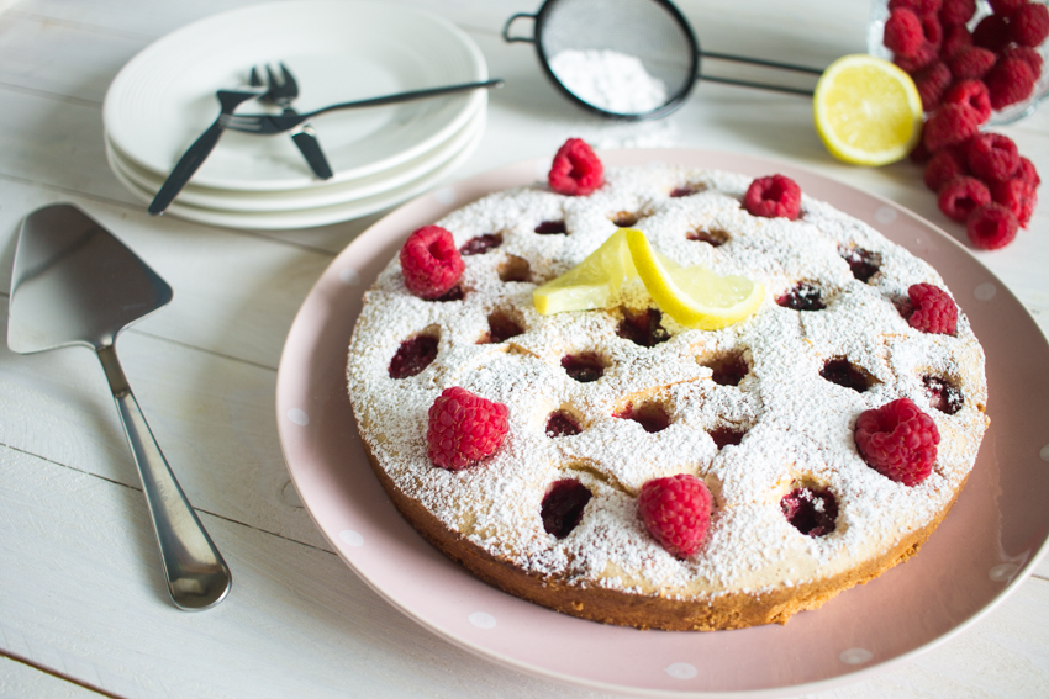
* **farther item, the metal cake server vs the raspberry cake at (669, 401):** metal cake server
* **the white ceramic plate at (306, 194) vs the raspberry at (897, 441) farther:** white ceramic plate
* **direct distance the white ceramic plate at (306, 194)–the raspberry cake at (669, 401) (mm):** 213
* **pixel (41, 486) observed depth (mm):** 407
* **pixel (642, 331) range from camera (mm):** 418
